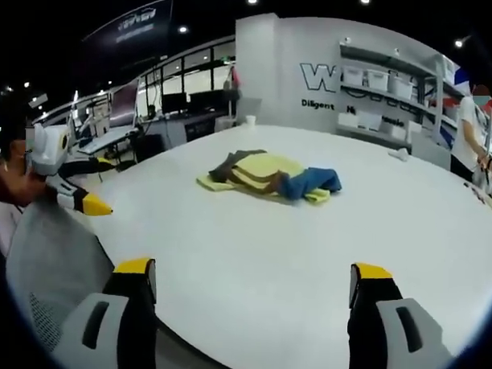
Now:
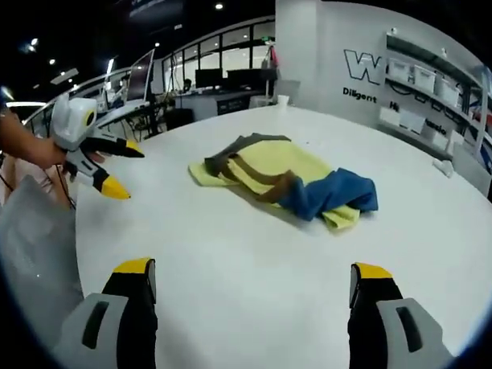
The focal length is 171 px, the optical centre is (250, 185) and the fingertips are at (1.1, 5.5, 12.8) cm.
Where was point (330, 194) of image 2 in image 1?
[306, 182]
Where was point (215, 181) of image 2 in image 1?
[225, 186]
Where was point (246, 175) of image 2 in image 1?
[248, 178]
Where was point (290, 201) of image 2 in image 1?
[284, 189]
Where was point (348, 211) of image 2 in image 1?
[321, 191]
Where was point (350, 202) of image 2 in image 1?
[321, 185]
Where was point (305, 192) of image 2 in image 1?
[292, 182]
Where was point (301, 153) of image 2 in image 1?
[280, 159]
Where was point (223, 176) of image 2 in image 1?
[230, 181]
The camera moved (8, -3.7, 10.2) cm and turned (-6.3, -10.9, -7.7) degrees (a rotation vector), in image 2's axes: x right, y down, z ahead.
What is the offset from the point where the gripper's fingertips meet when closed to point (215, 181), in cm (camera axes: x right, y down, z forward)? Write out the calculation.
Match in image 1: (225, 186)
Lens distortion: small
With the camera's turn undone = (225, 186) rotated by (6.3, 10.9, 7.7) degrees = (259, 166)
Shift in x = 259 − 215 = 44 px
Pixels from centre = 259 − 250 = 9 px
Depth = (focal length × move right − pixels from centre × move ahead) ÷ shift = (171 × 8 − 9 × 10.2) ÷ 44 = (1368 − 91.8) ÷ 44 = 1276.2 ÷ 44 = 29.0 cm
Right of the camera = (x − centre x) × depth ÷ focal length = (215 − 250) × 29.0 ÷ 171 = -5.9 cm
Down from the camera = (y − centre y) × depth ÷ focal length = (181 − 185) × 29.0 ÷ 171 = -0.7 cm
From the fingertips = (right, down, depth) − fingertips = (-5.9, -0.7, 29.0) − (1.1, 5.5, 12.8) = (-7.0, -6.2, 16.2) cm
Between the fingers? no
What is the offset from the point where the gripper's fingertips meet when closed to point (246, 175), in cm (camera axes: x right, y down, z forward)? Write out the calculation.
Match in image 1: (248, 178)
Lens distortion: small
With the camera's turn undone = (248, 178) rotated by (6.3, 10.9, 7.7) degrees = (283, 161)
Shift in x = 283 − 246 = 37 px
Pixels from centre = 283 − 250 = 33 px
Depth = (focal length × move right − pixels from centre × move ahead) ÷ shift = (171 × 8 − 33 × 10.2) ÷ 37 = (1368 − 336.6) ÷ 37 = 1031.4 ÷ 37 = 27.9 cm
Right of the camera = (x − centre x) × depth ÷ focal length = (246 − 250) × 27.9 ÷ 171 = -0.7 cm
Down from the camera = (y − centre y) × depth ÷ focal length = (175 − 185) × 27.9 ÷ 171 = -1.6 cm
From the fingertips = (right, down, depth) − fingertips = (-0.7, -1.6, 27.9) − (1.1, 5.5, 12.8) = (-1.8, -7.1, 15.1) cm
Between the fingers? no
